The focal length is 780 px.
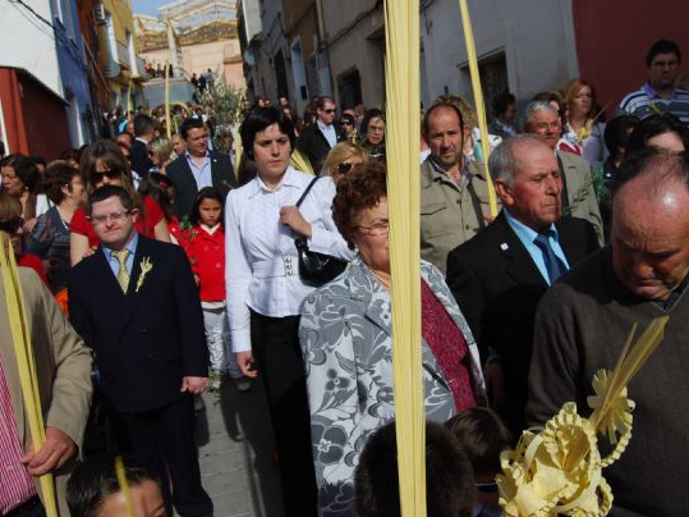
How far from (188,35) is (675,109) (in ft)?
180

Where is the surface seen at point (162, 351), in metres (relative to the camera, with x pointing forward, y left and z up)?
(3.96, 0.92, -0.47)

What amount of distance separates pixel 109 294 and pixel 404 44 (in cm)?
311

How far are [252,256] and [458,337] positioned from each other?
4.50ft

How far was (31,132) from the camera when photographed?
14.0 metres

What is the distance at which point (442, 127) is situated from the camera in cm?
429

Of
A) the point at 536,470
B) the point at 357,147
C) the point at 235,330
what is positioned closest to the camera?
the point at 536,470

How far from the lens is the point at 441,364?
270 centimetres

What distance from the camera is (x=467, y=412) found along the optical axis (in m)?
2.61

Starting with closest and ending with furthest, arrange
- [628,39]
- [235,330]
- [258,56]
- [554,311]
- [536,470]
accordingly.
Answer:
1. [536,470]
2. [554,311]
3. [235,330]
4. [628,39]
5. [258,56]

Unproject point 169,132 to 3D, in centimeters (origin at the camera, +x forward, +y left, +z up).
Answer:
(942, 211, 152)

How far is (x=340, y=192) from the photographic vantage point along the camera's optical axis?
2850mm

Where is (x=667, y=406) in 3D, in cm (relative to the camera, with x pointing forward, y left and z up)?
(200, -83, -38)

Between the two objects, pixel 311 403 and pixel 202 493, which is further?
pixel 202 493

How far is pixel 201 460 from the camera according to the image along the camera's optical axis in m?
5.14

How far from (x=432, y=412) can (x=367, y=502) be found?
2.59ft

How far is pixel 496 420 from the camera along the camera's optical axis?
2602 mm

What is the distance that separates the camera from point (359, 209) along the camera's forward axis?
9.02 ft

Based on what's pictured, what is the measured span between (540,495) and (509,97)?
24.4ft

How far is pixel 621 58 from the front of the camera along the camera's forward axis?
8.28 metres

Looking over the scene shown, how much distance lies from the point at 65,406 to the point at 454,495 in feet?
5.20

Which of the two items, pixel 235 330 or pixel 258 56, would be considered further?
pixel 258 56

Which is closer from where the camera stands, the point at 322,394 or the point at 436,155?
the point at 322,394
